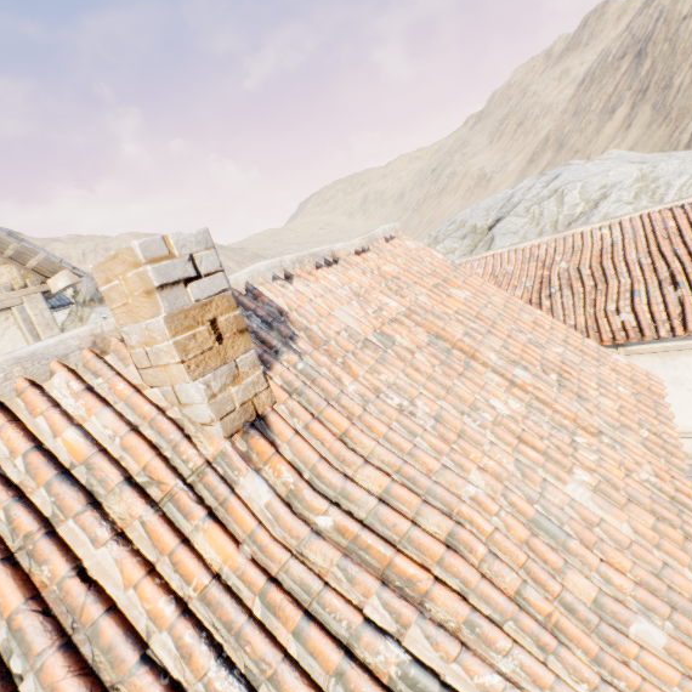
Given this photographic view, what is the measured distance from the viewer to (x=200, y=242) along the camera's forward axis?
89.8 inches

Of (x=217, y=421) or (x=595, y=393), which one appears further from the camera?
(x=595, y=393)

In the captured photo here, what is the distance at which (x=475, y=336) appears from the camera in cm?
444

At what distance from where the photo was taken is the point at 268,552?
73.9 inches

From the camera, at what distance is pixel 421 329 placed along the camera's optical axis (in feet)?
13.4

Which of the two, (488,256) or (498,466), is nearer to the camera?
(498,466)

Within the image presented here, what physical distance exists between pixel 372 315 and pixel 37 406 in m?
2.86

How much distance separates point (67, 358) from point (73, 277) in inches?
217

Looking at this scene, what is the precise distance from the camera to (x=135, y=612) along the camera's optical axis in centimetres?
155

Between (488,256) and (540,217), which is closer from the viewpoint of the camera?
(488,256)

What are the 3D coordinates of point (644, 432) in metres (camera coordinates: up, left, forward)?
(-0.88, -3.02, 4.09)

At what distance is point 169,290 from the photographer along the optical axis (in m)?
2.07

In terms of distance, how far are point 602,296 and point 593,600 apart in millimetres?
6820

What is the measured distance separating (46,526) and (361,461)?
1.62 metres

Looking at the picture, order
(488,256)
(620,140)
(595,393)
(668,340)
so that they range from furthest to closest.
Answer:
(620,140), (488,256), (668,340), (595,393)

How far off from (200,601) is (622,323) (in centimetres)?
770

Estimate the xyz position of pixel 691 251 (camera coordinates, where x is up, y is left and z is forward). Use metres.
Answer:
(1.74, -6.33, 7.44)

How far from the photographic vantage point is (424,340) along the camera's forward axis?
13.2ft

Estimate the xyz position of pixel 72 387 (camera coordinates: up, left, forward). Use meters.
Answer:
(-0.24, 1.57, 2.15)

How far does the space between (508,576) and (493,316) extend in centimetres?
335

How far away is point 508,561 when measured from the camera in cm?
237

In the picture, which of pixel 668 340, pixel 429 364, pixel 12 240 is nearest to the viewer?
pixel 429 364

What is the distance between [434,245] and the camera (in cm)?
2160
